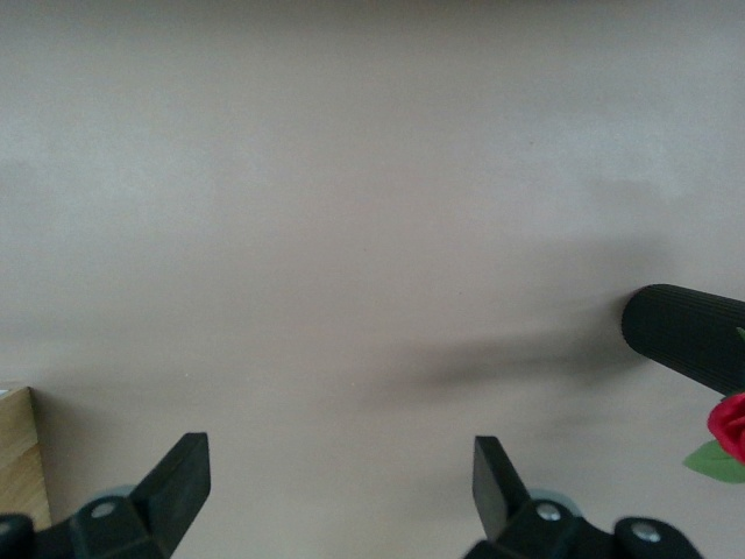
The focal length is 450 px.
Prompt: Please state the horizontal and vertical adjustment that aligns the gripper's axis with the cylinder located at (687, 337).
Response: 335 millimetres to the right and 32 millimetres down

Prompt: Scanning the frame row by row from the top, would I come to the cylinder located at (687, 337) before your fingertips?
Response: yes

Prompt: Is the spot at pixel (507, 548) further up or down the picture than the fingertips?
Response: down

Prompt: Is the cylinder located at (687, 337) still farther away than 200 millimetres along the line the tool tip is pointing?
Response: yes

